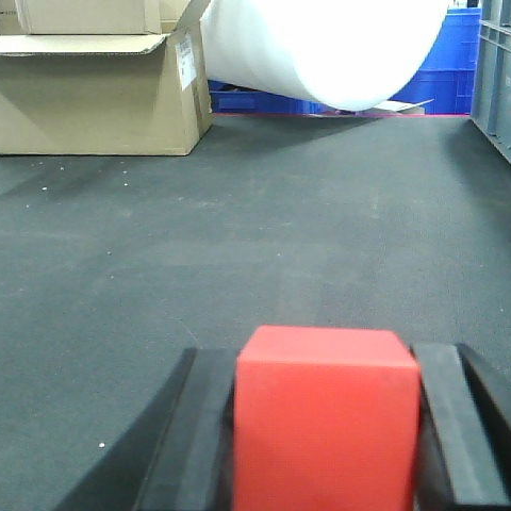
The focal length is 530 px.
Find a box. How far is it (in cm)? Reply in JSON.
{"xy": [39, 16], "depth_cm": 97.3}
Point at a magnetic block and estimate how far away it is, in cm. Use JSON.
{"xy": [326, 412], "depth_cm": 9.0}
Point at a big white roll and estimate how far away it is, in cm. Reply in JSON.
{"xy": [341, 53], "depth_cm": 113.3}
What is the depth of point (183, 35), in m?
1.081
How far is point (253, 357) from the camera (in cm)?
9.1
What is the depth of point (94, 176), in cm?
101.7
